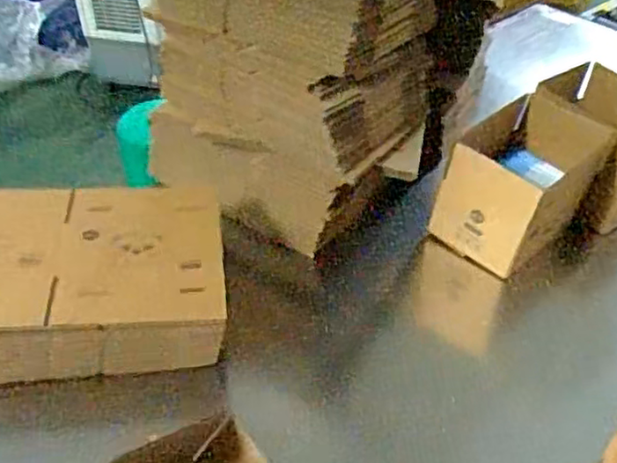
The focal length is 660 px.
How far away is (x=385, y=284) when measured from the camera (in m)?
1.257

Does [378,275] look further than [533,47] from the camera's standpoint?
No

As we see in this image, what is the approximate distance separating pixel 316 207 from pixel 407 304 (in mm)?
257

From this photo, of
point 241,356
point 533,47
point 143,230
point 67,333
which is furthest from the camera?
point 533,47

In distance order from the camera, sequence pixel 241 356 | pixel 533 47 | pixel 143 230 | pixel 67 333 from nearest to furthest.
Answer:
1. pixel 67 333
2. pixel 143 230
3. pixel 241 356
4. pixel 533 47

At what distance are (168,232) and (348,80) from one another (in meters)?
0.378

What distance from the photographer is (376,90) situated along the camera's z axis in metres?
1.147

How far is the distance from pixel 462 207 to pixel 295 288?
1.137 ft

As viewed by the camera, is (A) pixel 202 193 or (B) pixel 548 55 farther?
(B) pixel 548 55

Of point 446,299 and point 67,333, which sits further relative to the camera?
point 446,299

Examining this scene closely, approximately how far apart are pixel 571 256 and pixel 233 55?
0.784 meters

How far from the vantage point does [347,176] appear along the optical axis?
1.127 metres

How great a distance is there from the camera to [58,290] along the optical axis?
90.6cm

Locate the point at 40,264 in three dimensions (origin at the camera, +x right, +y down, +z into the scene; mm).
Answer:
(-391, 48, 947)

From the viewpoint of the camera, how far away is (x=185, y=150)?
49.15 inches

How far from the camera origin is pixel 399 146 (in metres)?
1.189

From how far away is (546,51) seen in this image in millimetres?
2242

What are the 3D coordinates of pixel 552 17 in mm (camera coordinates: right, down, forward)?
(816, -718, 2211)

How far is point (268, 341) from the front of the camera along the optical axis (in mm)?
1237

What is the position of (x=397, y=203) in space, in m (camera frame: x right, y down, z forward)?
(0.170, -0.053, 1.254)

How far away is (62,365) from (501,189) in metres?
0.733

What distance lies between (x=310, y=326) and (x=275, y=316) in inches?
2.69

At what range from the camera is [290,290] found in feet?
4.106
